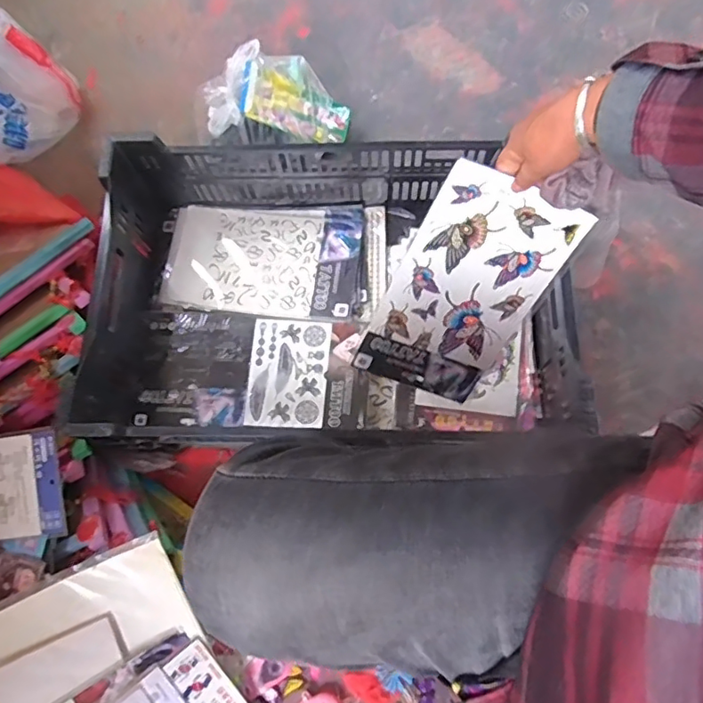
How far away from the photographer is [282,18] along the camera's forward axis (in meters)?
1.01

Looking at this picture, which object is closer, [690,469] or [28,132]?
[690,469]

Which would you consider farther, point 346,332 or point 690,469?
point 346,332

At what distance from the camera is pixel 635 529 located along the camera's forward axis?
22.1 centimetres

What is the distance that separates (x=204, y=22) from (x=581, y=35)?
68.9 cm

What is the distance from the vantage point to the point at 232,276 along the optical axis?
0.82 m

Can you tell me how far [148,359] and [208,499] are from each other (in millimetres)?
506

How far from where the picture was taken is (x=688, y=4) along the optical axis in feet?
3.14

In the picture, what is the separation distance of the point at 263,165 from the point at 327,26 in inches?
16.43

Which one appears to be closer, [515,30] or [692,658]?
[692,658]

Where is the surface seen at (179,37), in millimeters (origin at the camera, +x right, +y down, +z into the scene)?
(-319, -582, 1012)

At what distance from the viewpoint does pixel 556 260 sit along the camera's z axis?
0.58m

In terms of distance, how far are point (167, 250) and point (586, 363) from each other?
66.1 cm

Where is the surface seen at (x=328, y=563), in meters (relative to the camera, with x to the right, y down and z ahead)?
(-0.012, 0.115, 0.296)

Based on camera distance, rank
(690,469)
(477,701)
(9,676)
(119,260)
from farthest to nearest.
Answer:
(119,260) → (9,676) → (477,701) → (690,469)

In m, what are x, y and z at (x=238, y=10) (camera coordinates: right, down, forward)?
(-0.211, -0.634, 1.015)

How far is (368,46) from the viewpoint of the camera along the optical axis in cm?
98.7

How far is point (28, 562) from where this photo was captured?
620mm

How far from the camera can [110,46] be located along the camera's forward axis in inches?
39.68

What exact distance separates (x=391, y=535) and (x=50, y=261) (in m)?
0.69

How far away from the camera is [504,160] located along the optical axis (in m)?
0.52

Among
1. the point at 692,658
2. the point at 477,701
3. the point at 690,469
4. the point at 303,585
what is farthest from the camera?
the point at 477,701

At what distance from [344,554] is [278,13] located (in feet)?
3.39
